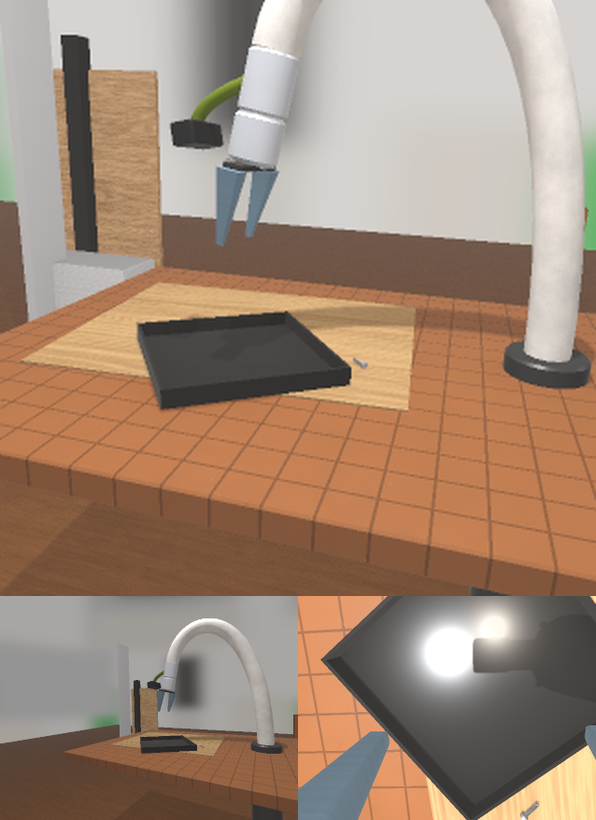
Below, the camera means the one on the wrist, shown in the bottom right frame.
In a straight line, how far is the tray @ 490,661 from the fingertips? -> 0.131 meters.
